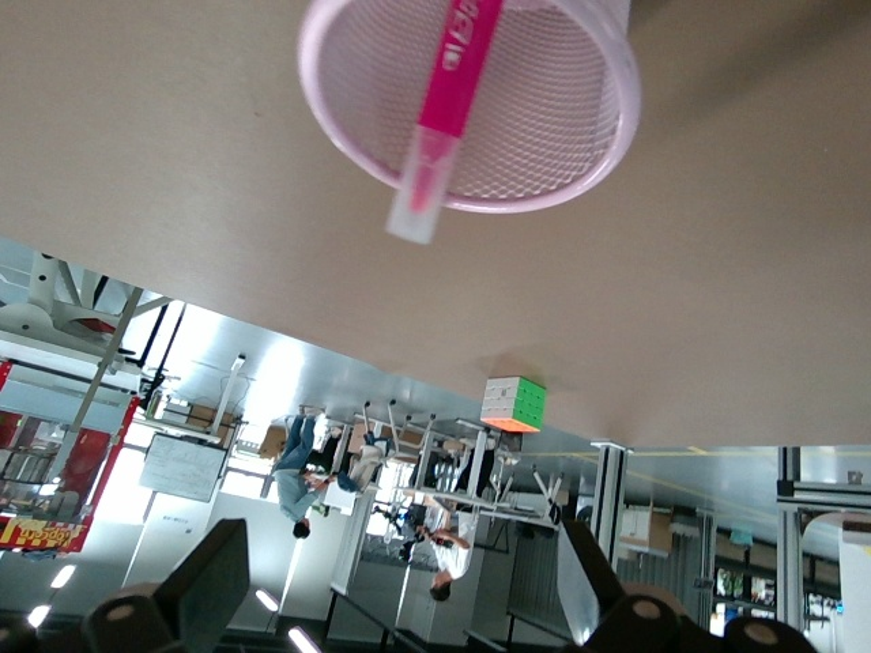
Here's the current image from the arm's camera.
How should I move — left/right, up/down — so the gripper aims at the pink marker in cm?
1.5cm right, 13.7cm up
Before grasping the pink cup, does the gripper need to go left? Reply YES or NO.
NO
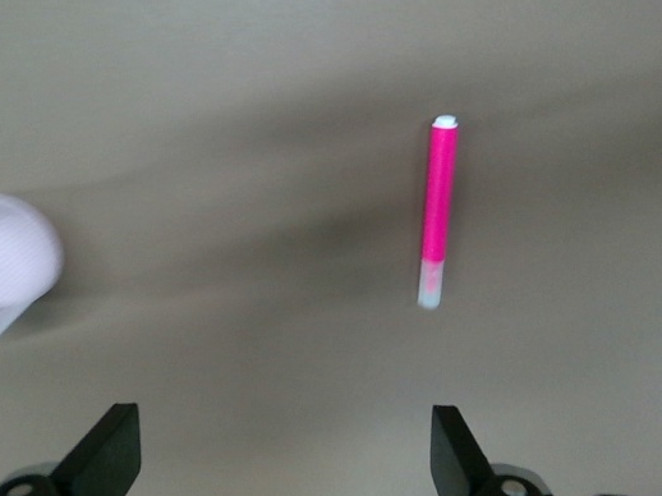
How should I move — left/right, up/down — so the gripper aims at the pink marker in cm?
8.9cm right, 6.0cm up
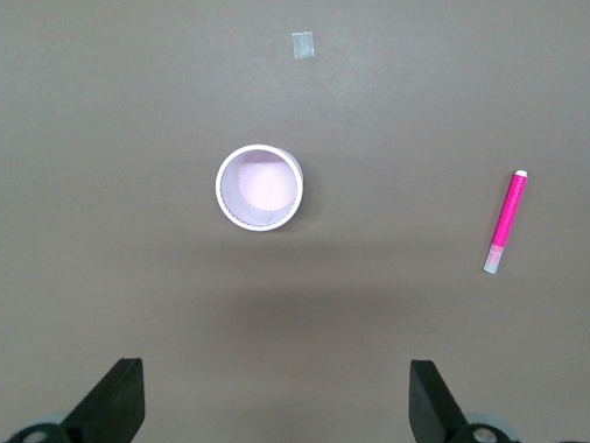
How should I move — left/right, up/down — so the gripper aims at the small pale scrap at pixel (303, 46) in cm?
0.6cm right, 21.1cm up
